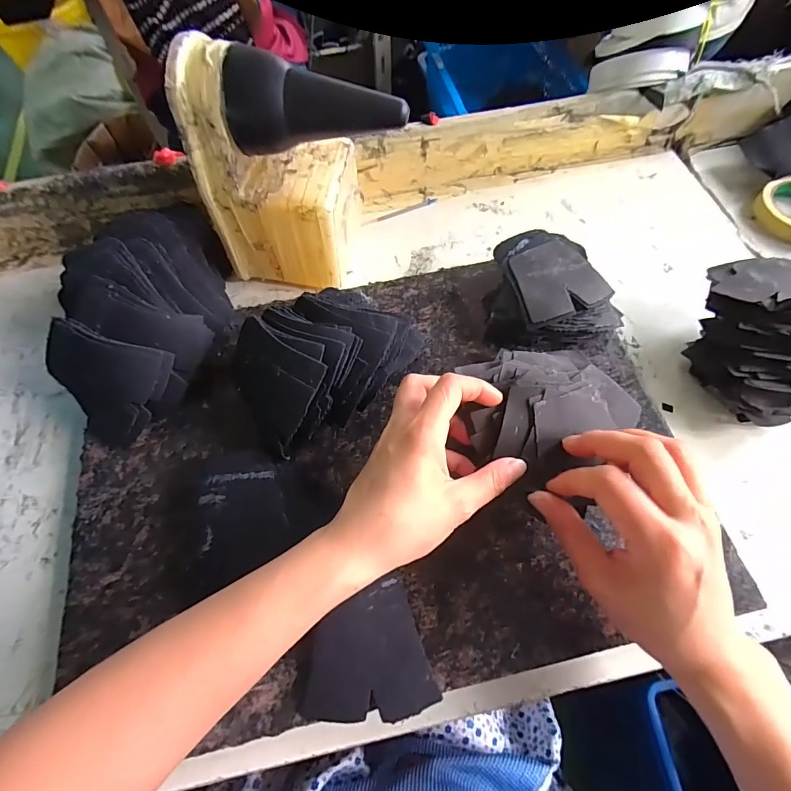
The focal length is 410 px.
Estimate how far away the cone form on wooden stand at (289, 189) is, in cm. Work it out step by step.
Opposite edges: (234, 45), (236, 274)
True size ≈ 21.8 cm
Apparent size = √((236 − 234)² + (274 − 45)²) = 229 px
Distance = focal length × true size / apparent size = 410 × 21.8 / 229 = 39.0 cm
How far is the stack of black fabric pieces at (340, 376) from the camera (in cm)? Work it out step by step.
Opposite edges: (252, 416), (412, 322)
True size ≈ 15.7 cm
Apparent size = √((412 − 252)² + (416 − 322)²) = 186 px
Distance = focal length × true size / apparent size = 410 × 15.7 / 186 = 34.6 cm
